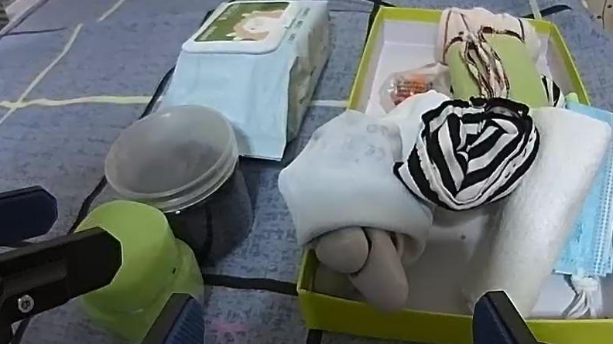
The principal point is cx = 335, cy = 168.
**so where's the black-and-white striped roll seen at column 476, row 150 relative to the camera? x, y, z please, in centimeters, axes x right, y down, z forward.**
(6.1, -1.1, 20.0)

**What translation vector, in centimeters, points from the camera to the green cup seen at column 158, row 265? Axes: x right, y down, z forward.**
(-7.2, 3.7, 18.2)

**What is the position of the blue face mask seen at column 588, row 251 expressed in the camera frame? Axes: x right, y down, z forward. Answer in centimeters.**
(12.2, 3.7, 20.5)

